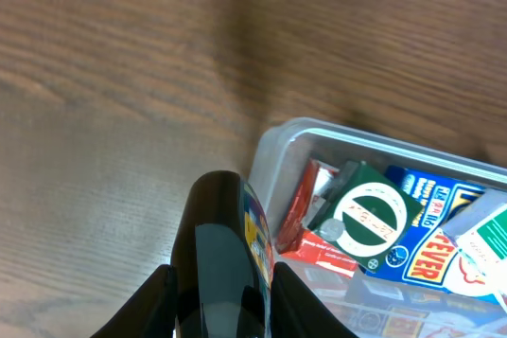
One statement says the blue pack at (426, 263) is right of the image centre; another says it is left. Which should be rejected, the second or the first?
the second

Turning the camera which way, right or left, would succeed in moving the blue pack toward the centre of the frame?
right

